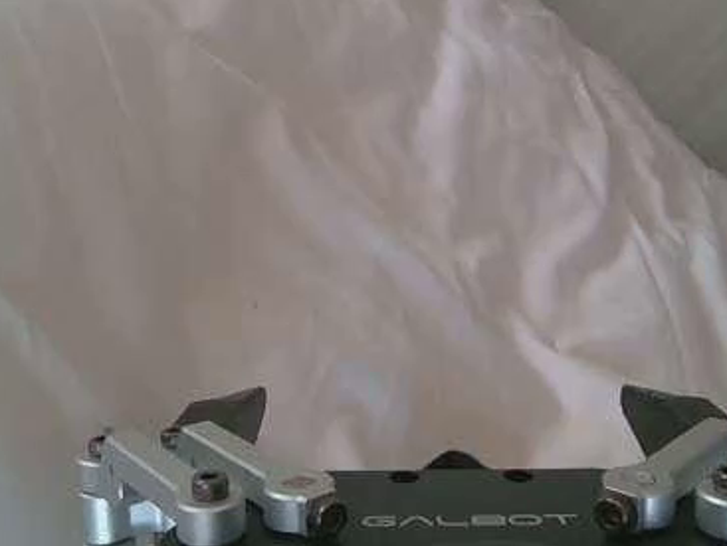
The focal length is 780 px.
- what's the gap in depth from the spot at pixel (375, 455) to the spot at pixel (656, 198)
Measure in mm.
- 582 mm
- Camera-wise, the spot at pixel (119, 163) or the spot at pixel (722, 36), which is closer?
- the spot at pixel (119, 163)
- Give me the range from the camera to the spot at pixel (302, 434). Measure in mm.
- 237 mm
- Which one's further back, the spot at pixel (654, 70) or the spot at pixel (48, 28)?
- the spot at pixel (654, 70)
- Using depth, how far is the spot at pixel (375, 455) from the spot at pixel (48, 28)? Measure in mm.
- 172 mm
